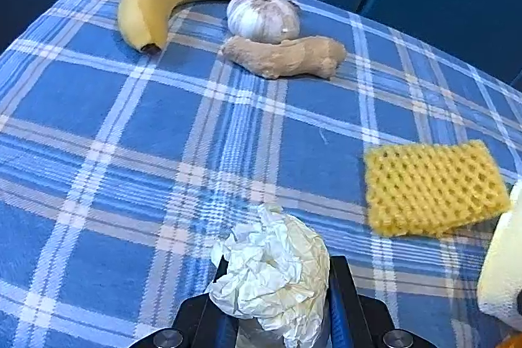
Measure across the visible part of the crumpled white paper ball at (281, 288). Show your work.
Actual size ≈ 3.2 cm
Edge pixels: (207, 288), (327, 288)
Size in the image = 327 − 207 = 120 px
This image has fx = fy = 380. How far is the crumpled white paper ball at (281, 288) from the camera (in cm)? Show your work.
Depth = focal length × actual size / size in the image = 380 × 3.2 / 120 = 10.1 cm
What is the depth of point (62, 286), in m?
0.131
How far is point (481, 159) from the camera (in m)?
0.224
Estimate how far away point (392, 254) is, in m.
0.197
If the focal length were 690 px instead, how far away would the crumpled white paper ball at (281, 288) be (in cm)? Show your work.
Depth = focal length × actual size / size in the image = 690 × 3.2 / 120 = 18.4 cm
